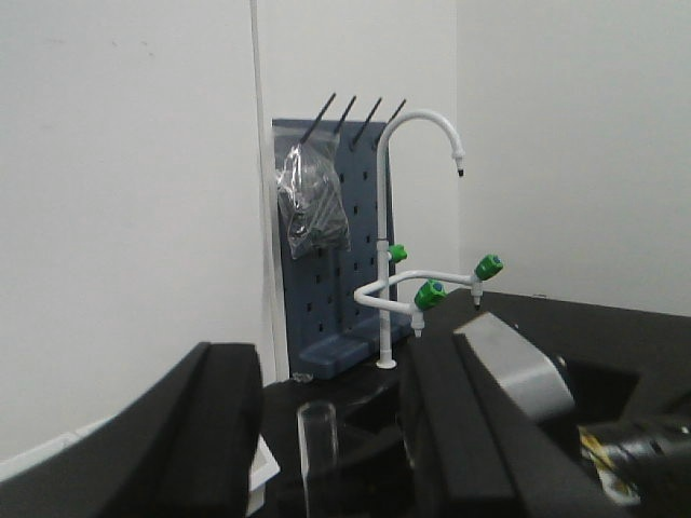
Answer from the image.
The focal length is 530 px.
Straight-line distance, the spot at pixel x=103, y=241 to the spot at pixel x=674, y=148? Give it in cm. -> 133.3 cm
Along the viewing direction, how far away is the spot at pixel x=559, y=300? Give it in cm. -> 160.1 cm
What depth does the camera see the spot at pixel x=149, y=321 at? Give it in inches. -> 34.6 in
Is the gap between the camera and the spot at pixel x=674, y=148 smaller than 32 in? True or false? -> false
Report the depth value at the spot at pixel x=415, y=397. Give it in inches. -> 3.9 in
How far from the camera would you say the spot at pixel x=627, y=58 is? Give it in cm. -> 137.2 cm
